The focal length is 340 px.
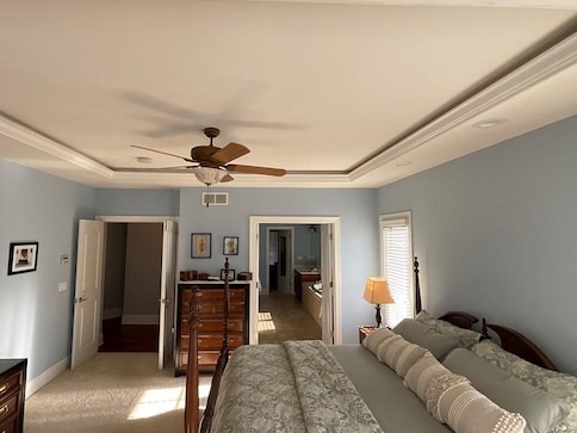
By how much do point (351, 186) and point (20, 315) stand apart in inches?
173

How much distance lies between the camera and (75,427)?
3061 millimetres

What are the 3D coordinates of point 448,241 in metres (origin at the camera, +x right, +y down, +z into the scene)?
(1.56, 0.24, 3.51)

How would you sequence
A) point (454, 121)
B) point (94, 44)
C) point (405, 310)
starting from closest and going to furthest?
point (94, 44) → point (454, 121) → point (405, 310)

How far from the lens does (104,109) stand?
2262mm

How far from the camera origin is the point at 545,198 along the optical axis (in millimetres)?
2440

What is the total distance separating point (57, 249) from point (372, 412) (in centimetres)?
408

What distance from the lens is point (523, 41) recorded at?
64.7 inches

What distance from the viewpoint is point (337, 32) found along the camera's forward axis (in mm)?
1514

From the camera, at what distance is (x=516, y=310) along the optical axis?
8.81ft

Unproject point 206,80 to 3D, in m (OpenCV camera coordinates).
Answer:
(-0.48, -0.79, 1.90)

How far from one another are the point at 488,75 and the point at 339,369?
7.18 feet

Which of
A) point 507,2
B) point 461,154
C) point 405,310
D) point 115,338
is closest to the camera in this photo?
point 507,2

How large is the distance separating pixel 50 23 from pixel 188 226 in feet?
12.1

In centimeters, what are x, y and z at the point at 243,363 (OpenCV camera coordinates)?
(-38, 119, 279)

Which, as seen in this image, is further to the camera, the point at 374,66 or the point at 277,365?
the point at 277,365

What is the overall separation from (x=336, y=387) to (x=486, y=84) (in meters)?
2.12

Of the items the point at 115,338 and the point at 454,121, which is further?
the point at 115,338

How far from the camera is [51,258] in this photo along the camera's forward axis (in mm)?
4027

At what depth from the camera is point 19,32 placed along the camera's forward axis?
54.8 inches

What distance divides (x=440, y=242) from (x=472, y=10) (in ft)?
8.63

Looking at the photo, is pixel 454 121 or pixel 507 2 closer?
pixel 507 2

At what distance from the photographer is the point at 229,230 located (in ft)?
16.3
